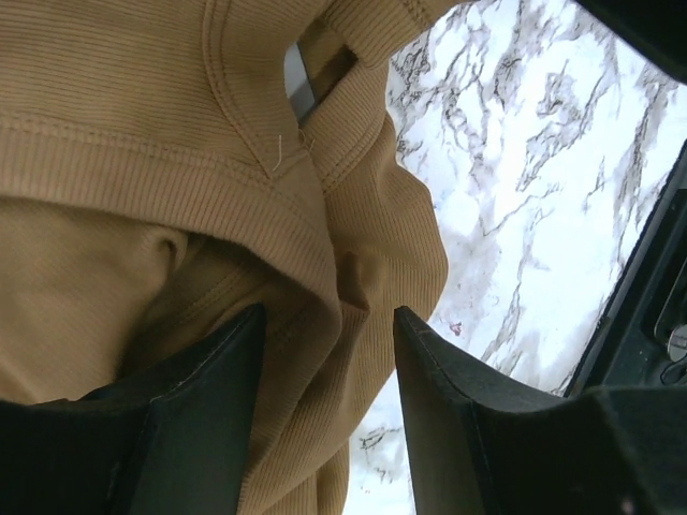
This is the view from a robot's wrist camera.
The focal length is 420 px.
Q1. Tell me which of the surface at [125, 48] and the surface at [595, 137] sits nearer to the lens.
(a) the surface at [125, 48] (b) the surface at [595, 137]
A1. (a) the surface at [125, 48]

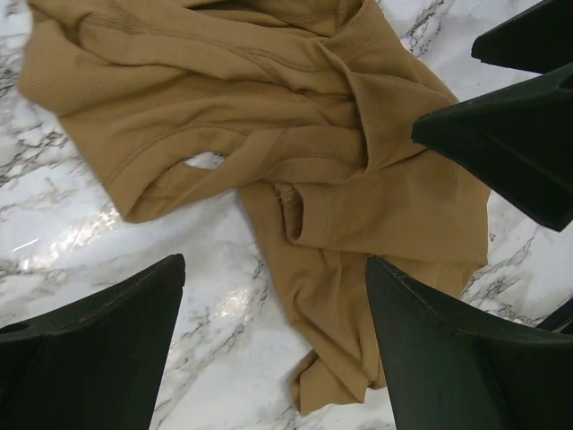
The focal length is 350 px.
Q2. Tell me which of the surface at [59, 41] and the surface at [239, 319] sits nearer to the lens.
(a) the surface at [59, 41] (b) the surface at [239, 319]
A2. (a) the surface at [59, 41]

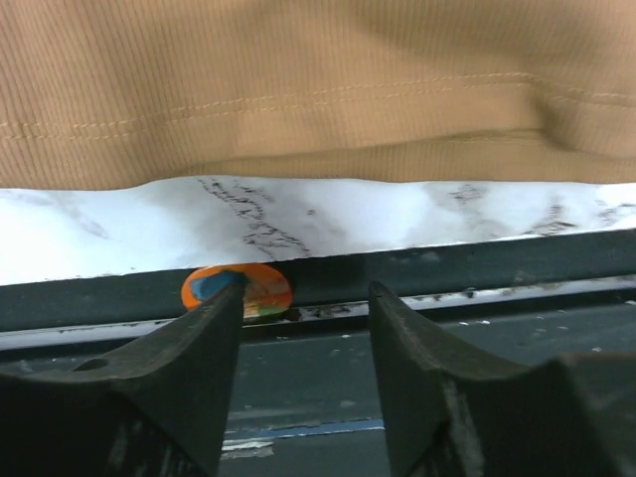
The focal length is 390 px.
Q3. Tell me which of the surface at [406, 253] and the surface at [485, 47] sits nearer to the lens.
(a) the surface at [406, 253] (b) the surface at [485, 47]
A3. (b) the surface at [485, 47]

